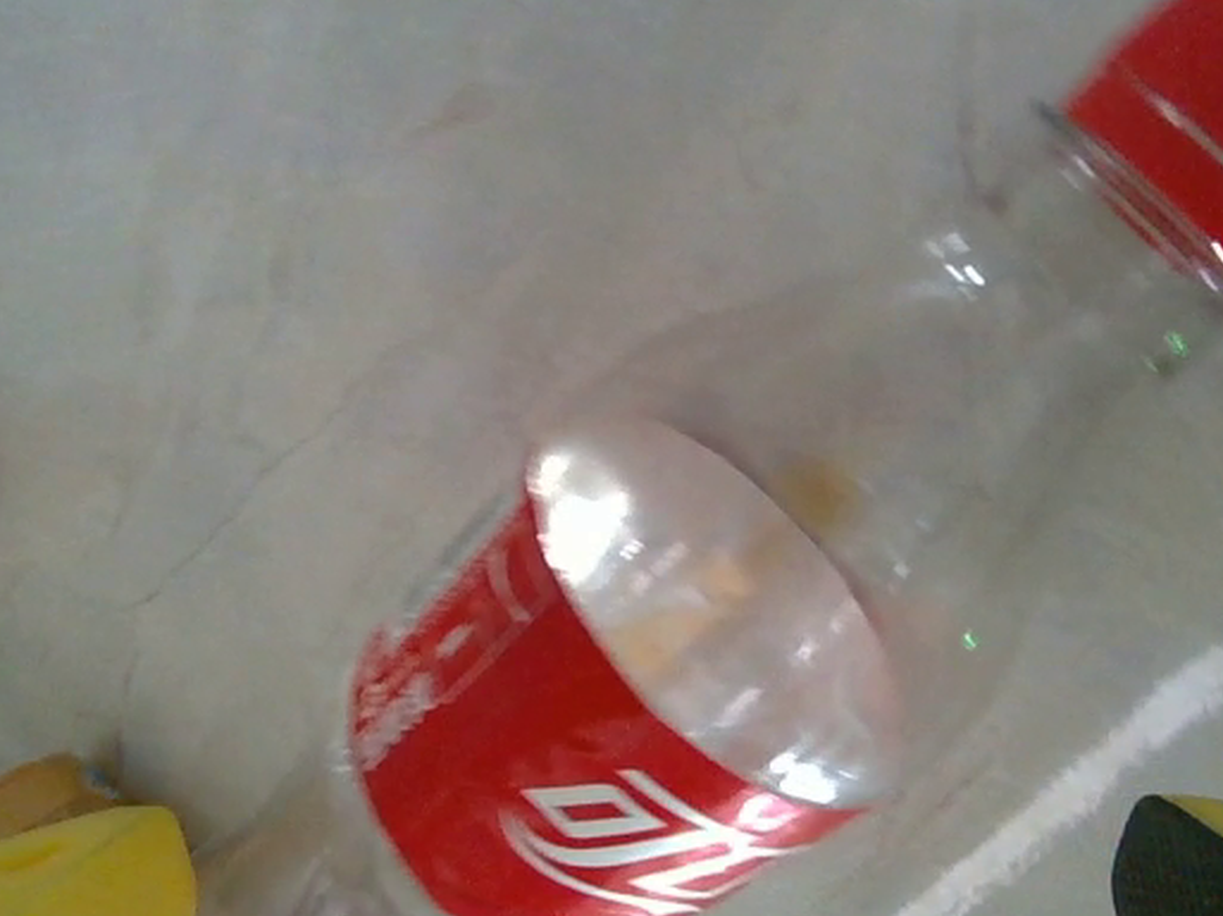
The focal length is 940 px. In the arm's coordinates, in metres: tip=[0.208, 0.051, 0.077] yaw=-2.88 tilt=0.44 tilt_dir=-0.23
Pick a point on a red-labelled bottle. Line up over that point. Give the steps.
Red-labelled bottle: at (649, 735)
Where the gripper would land: (680, 808)
Gap right in the image ≈ -0.003 m
Gap up in the image ≈ 0.008 m
Image right, in the arm's axes = (cos(yaw), sin(yaw)) = (cos(-2.88), sin(-2.88)) = (-0.966, -0.259)
Image up, in the arm's axes = (-sin(yaw), cos(yaw)) = (0.259, -0.966)
Move = gap right × image right + gap up × image up = -0.003 × (-0.966, -0.259) + 0.008 × (0.259, -0.966) = (0.005, -0.007) m
Goal = tip + move = (0.208, 0.051) + (0.005, -0.007) = (0.213, 0.044) m
Length of the move = √(0.005² + (-0.007)²) = 0.009 m
Lined up before the move (within 0.02 m)? 0.009 < 0.02, so yes
